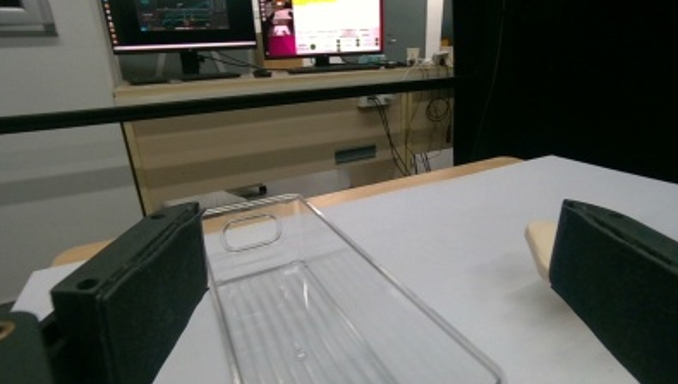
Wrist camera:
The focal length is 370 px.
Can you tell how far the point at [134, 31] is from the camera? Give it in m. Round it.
approximately 1.54 m
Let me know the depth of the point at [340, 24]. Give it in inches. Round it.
approximately 72 in
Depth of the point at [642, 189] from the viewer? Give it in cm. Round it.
approximately 52 cm
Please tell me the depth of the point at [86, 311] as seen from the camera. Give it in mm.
approximately 56 mm
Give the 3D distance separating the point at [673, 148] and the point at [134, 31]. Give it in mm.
approximately 1999 mm
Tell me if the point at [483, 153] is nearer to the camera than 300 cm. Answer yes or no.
yes
